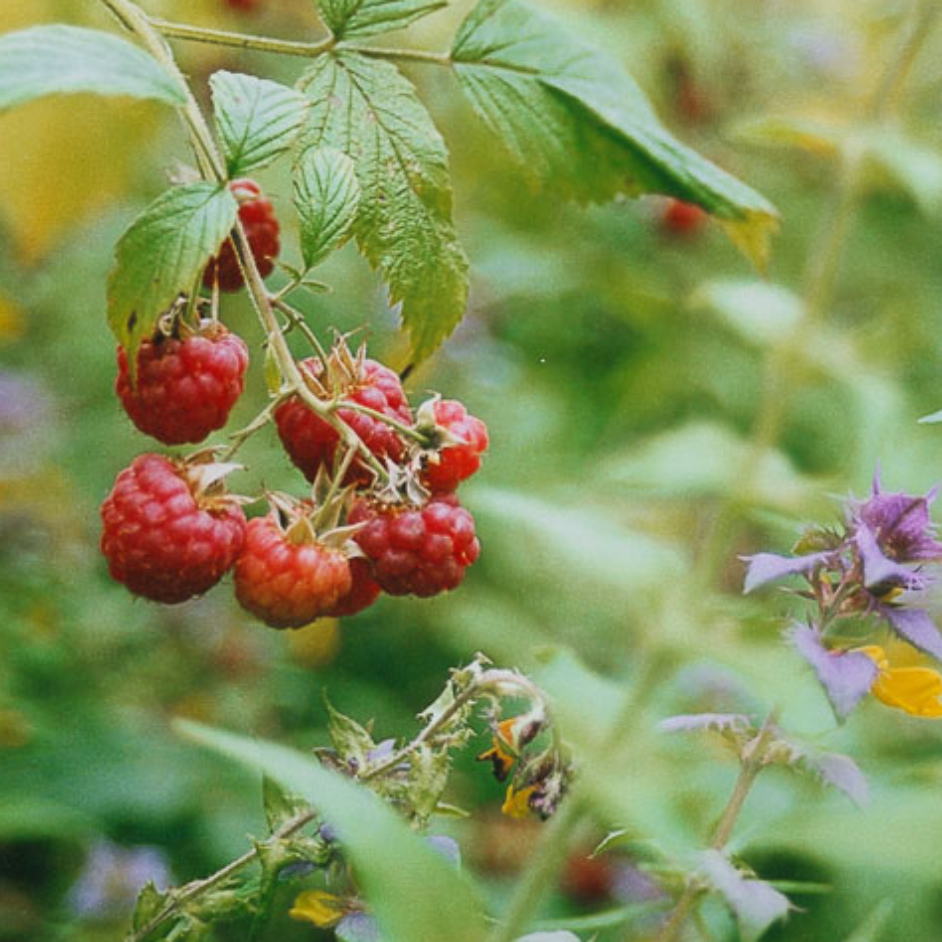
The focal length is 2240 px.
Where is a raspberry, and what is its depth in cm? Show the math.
Pixel: (167, 531)
Edge pixels: (120, 473), (213, 585)
Size in the image = √((213 − 120)² + (585 − 473)²) = 146 px
Physical size ≈ 1.9 cm
Depth = focal length × physical size / size in the image = 2240 × 1.9 / 146 = 29.2 cm
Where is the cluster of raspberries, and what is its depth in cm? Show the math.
Pixel: (295, 535)
Edge pixels: (140, 456), (473, 523)
Size in the image = √((473 − 140)² + (523 − 456)²) = 340 px
Physical size ≈ 4.4 cm
Depth = focal length × physical size / size in the image = 2240 × 4.4 / 340 = 29.0 cm
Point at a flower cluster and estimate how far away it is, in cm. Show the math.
Pixel: (871, 589)
Edge pixels: (873, 479), (885, 704)
Size in the image = √((885 − 873)² + (704 − 479)²) = 225 px
Physical size ≈ 2.7 cm
Depth = focal length × physical size / size in the image = 2240 × 2.7 / 225 = 26.9 cm
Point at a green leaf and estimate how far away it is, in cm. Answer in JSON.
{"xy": [26, 80], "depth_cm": 25.1}
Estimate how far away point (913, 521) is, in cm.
26.9
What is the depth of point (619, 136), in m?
0.311
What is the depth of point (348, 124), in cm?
29.3
